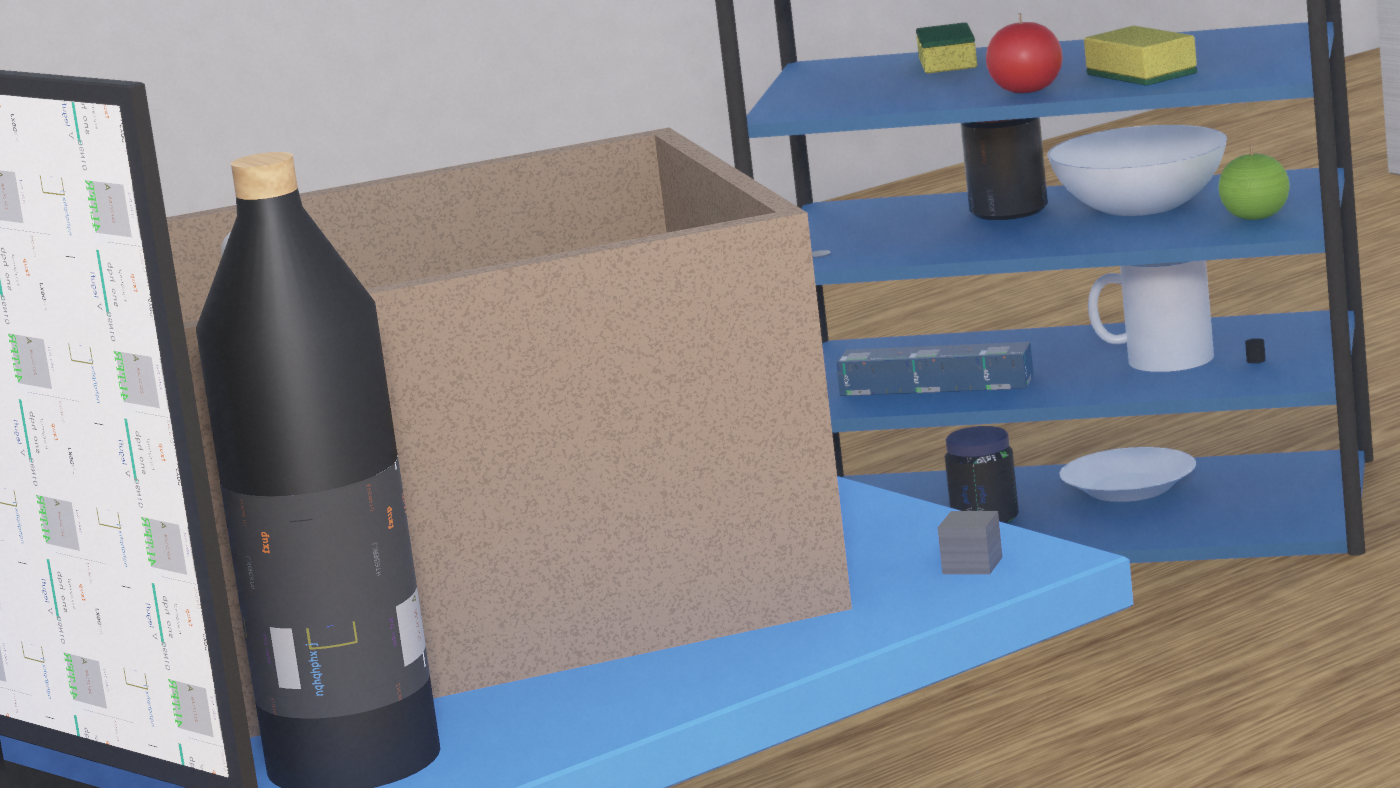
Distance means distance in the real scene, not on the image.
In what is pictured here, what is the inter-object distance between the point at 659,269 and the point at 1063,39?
387.9 centimetres

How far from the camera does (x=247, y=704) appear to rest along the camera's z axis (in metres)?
1.973

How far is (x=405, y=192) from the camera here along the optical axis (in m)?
2.190

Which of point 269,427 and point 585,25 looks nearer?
point 269,427

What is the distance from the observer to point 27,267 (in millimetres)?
1668

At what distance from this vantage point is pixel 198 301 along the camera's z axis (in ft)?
7.120

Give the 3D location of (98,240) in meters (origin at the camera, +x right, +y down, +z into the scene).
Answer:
(-0.255, -0.065, 1.626)

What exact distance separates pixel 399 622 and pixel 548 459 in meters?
0.148

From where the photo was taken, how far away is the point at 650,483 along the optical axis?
6.588 ft

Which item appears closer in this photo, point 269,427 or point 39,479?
point 39,479

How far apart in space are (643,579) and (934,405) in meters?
1.942

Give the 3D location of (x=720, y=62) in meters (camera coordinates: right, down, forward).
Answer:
(0.029, -0.471, 5.450)

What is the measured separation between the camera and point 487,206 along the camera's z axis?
7.236 feet

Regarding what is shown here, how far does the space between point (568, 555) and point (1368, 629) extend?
180.4cm

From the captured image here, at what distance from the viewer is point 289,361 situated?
1827 millimetres

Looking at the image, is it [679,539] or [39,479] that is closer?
[39,479]

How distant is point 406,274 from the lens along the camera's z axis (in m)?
2.201
